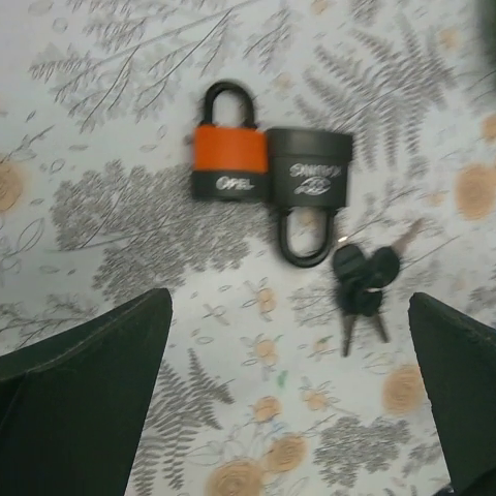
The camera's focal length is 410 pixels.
Someone behind the camera has a finger on the orange-bodied padlock at [228, 155]. Should I tell them to slide it right or left to reach the black padlock at [309, 181]? -> Right
With x increasing toward the image's left edge, which of the black padlock at [309, 181] or the orange-bodied padlock at [228, 155] has the larger x? -> The orange-bodied padlock
